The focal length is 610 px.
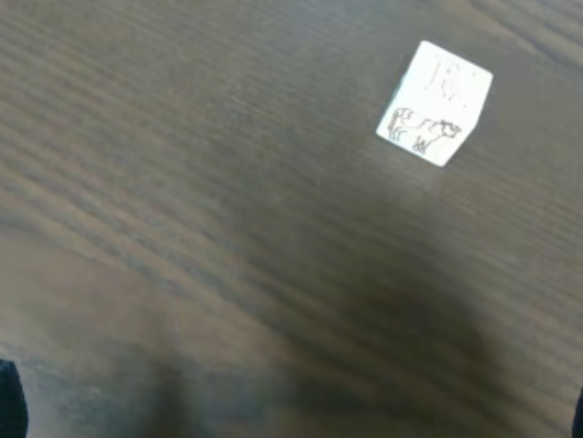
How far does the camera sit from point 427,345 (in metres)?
0.20

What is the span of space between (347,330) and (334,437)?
0.03 m

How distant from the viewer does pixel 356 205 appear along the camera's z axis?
0.22 m

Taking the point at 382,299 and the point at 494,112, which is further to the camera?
the point at 494,112

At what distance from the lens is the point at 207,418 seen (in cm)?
18.0

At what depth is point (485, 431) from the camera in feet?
0.64

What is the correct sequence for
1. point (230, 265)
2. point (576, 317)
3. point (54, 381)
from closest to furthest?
point (54, 381)
point (230, 265)
point (576, 317)

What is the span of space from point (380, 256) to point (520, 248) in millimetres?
58

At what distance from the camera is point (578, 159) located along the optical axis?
0.26 m

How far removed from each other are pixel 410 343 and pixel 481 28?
6.40 inches

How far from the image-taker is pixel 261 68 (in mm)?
243

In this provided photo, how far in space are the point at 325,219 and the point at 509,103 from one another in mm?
109

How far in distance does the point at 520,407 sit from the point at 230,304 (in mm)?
101

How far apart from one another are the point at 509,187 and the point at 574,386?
7.8 cm

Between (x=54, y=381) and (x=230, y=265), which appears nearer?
(x=54, y=381)

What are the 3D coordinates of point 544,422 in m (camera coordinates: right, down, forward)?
(0.083, 0.067, 0.202)

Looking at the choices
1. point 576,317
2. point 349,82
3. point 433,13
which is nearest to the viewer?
point 576,317

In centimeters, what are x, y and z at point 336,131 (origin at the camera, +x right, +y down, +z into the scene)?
(1.8, -3.5, 23.6)

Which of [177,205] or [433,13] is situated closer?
[177,205]

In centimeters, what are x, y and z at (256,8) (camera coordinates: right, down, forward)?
(-1.5, -9.1, 25.7)

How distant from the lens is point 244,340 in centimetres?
19.2

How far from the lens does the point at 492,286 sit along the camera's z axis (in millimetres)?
220

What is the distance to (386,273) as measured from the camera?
0.21 m
